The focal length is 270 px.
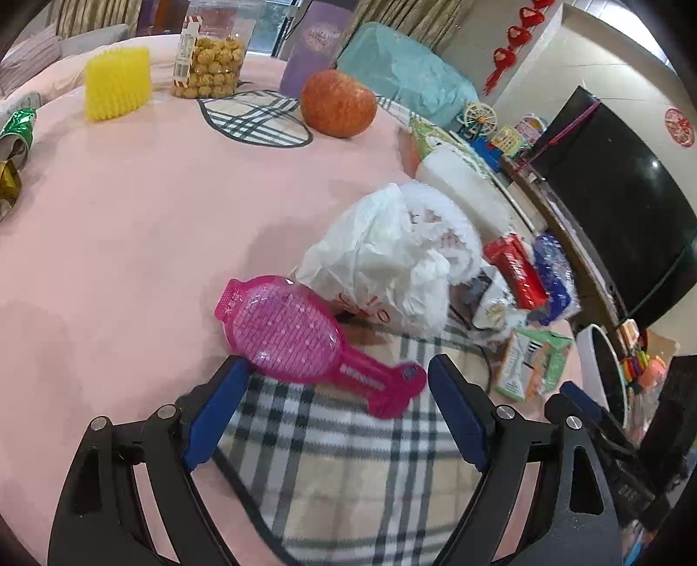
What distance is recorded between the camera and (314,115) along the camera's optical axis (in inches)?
10.23

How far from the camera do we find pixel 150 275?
4.64 inches

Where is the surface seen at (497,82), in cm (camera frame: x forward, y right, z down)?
(127.4, 119.4, -149.7)

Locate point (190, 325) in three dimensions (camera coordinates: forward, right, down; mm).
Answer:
(115, -69, 19)

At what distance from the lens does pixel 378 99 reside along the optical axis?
0.48 m

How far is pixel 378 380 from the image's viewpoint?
122mm

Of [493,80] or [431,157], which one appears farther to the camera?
[493,80]

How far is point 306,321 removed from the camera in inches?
4.49

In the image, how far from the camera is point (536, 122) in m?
1.16

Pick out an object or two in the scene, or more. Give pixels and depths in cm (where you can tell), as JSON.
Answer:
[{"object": "pink hairbrush", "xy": [283, 335], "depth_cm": 11.3}, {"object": "orange-red fruit", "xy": [338, 105], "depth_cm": 24.2}, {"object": "flattened green milk carton", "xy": [536, 362], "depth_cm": 13.7}, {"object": "yellow spiky block", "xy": [118, 83]}, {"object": "snack jar", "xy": [209, 65]}, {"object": "blue plastic wrapper", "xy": [553, 274], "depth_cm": 23.0}]

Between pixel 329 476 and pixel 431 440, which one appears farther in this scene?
pixel 431 440

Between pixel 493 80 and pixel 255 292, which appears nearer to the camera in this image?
pixel 255 292

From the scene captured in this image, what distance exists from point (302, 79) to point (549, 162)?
1.52m

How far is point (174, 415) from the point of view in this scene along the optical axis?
6.6 centimetres

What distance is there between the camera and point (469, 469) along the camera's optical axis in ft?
0.40

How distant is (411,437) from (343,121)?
0.30 meters

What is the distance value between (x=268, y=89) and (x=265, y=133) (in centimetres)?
17.5
